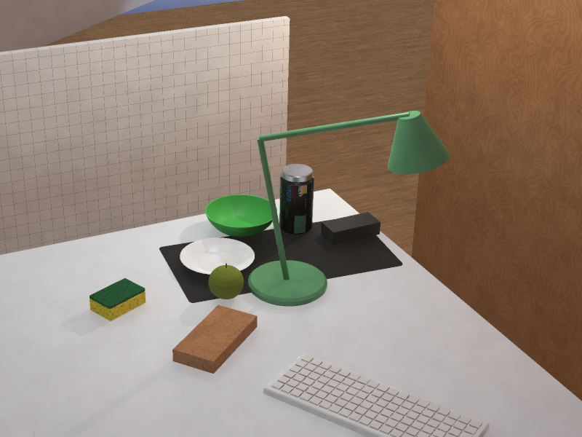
What's the z-distance of the jar near [296, 199] from the camera (cm)? Approximately 233 cm.
If I'm looking through this camera, how far away is the block near [350, 228] (cm)? Approximately 234 cm.
Say the depth of the bowl near [239, 215]. I need it in cm. Approximately 243 cm.
Estimate how far from the lens the spot at [122, 95] is. I need it in cm. Approximately 252 cm.
depth from camera for the spot at [316, 396]
I need it in cm. Approximately 184 cm.
